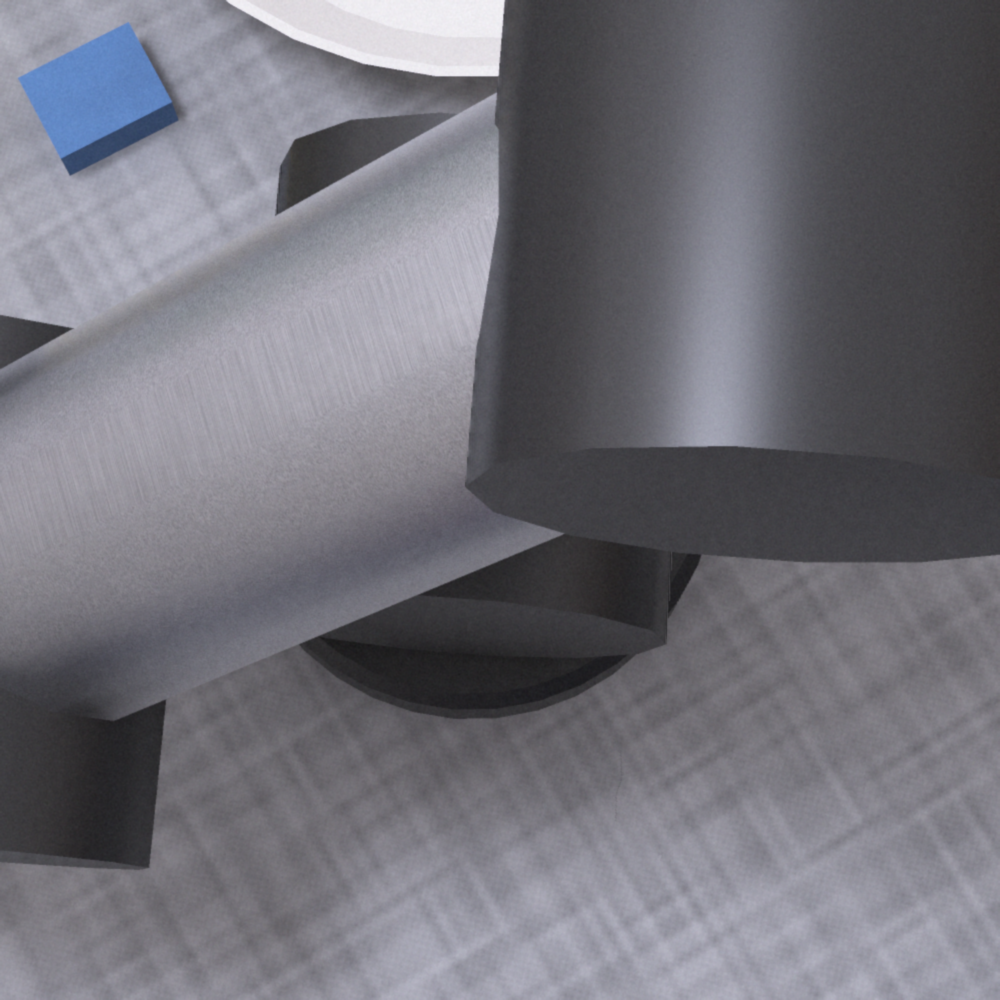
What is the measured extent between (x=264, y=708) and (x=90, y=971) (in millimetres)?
88

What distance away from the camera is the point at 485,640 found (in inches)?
25.41

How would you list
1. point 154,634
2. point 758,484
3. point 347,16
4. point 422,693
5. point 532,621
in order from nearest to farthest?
point 758,484 → point 154,634 → point 532,621 → point 422,693 → point 347,16

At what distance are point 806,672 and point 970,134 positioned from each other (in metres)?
0.348

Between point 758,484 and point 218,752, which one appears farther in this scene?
point 218,752

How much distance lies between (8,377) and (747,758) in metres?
0.278

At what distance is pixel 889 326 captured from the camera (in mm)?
394

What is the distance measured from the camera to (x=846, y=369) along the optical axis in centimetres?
39.2

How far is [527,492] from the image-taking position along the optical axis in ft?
1.447

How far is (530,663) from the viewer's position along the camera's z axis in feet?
2.299

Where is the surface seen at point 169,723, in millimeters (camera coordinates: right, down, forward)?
(-94, 64, 732)

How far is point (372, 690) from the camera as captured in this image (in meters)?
0.707

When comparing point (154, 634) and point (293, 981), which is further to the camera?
point (293, 981)

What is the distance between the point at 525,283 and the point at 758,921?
347 millimetres

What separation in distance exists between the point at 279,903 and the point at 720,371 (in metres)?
0.369

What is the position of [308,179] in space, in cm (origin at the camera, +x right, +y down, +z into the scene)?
(-4.6, -7.7, 61.5)

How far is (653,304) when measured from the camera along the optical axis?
0.400m

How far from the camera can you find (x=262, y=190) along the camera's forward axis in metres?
0.761

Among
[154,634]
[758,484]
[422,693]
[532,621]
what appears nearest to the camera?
[758,484]

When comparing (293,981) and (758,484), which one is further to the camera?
(293,981)

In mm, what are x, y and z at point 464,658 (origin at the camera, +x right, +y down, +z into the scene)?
(-10, 43, 701)

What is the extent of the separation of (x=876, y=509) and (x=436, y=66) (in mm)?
325

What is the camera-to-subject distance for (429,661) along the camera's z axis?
2.299 ft
